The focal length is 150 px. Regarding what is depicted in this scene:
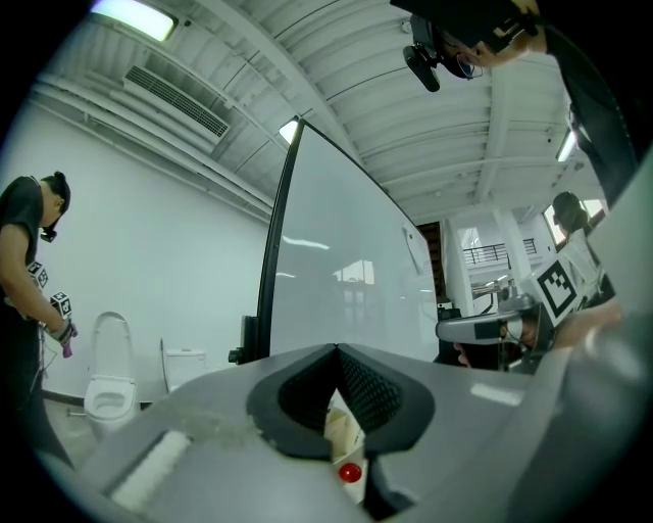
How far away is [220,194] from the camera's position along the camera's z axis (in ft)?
5.66

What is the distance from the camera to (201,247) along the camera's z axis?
61.79 inches

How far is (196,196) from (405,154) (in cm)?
269.2

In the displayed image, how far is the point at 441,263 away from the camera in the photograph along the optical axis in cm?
284.2

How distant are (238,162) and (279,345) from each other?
90.34 inches

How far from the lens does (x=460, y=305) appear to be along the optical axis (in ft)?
6.29

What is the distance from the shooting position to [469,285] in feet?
5.75

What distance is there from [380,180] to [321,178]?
6.164 ft

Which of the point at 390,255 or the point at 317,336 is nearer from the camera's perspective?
the point at 317,336

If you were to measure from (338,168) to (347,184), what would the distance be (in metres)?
0.06

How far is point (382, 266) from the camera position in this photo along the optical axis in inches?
19.69

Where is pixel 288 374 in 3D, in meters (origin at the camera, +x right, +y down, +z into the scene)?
(-0.020, 0.053, 0.062)

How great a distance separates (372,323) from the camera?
40.4 centimetres

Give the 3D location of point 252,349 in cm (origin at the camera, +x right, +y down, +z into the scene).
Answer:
(-10.7, 11.9, 18.3)

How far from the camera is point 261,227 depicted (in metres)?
2.26

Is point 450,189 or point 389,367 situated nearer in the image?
point 389,367

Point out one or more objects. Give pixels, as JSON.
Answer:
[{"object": "box", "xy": [343, 434]}]

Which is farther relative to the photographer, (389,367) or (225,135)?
(225,135)
